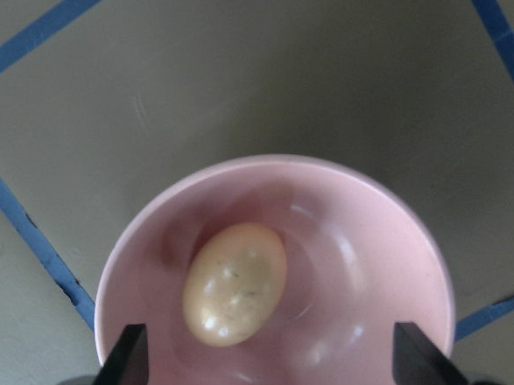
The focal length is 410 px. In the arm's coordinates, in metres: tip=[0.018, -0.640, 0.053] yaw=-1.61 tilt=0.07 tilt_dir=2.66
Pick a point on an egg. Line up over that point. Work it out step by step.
Egg: pixel (236, 276)
Where the gripper would land: (265, 311)
Offset right in the picture: about -0.013 m
Offset up in the picture: about 0.017 m
Picture right, in the arm's axes = (cos(yaw), sin(yaw)) = (cos(-1.61), sin(-1.61)) = (-0.039, -0.999)
Picture up, in the arm's axes = (-sin(yaw), cos(yaw)) = (0.999, -0.039)
Move = offset right * picture right + offset up * picture up = -0.013 * (-0.039, -0.999) + 0.017 * (0.999, -0.039) = (0.017, 0.012) m
Goal = tip + move = (0.018, -0.640) + (0.017, 0.012) = (0.035, -0.628) m
Distance to move = sqrt(0.017^2 + 0.012^2) = 0.021 m
Already lined up (within 0.02 m)? 0.021 >= 0.02, so no
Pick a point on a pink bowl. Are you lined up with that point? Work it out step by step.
Pink bowl: pixel (367, 269)
Where the gripper would land: (265, 311)
Offset right in the picture: about 0.047 m
Offset up in the picture: about 0.016 m
Picture right, in the arm's axes = (cos(yaw), sin(yaw)) = (cos(-1.61), sin(-1.61)) = (-0.039, -0.999)
Picture up, in the arm's axes = (-sin(yaw), cos(yaw)) = (0.999, -0.039)
Move = offset right * picture right + offset up * picture up = 0.047 * (-0.039, -0.999) + 0.016 * (0.999, -0.039) = (0.014, -0.048) m
Goal = tip + move = (0.018, -0.640) + (0.014, -0.048) = (0.032, -0.688) m
Distance to move = sqrt(0.014^2 + (-0.048)^2) = 0.050 m
Lined up (within 0.02 m)? 0.050 >= 0.02, so no
